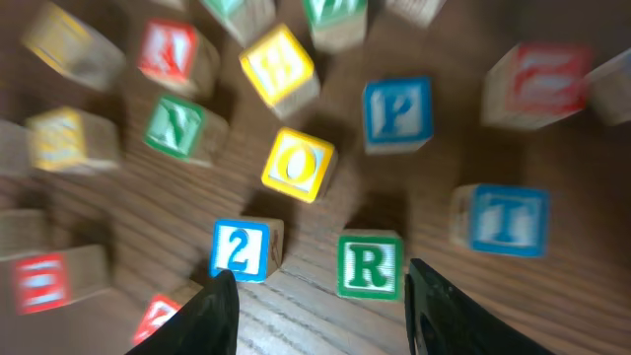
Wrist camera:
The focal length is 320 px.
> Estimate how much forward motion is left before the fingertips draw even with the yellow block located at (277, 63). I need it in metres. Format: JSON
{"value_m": 0.103}
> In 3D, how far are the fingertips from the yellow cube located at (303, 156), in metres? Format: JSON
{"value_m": 0.080}
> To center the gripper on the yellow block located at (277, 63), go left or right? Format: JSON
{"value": "left"}
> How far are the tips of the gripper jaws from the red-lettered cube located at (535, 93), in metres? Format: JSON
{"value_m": 0.136}
